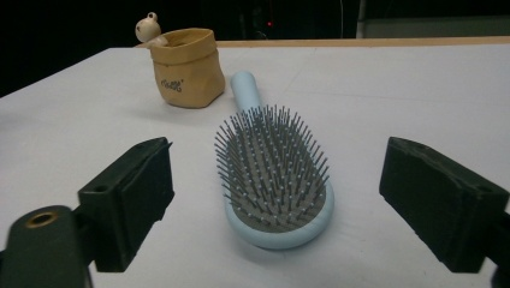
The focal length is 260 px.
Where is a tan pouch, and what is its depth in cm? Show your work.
Position in the image: (183, 69)
Edge pixels: (156, 77), (218, 62)
Size in the image = √((218 - 156)² + (77 - 62)²) = 64 px
Real size ≈ 7.5 cm
Distance from the camera = focal length · real size / size in the image = 260 · 7.5 / 64 = 30.5 cm
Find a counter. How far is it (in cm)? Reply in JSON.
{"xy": [390, 102], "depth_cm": 26.0}
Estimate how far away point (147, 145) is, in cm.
8.9
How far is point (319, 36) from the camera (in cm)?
159.5
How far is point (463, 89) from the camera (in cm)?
25.7
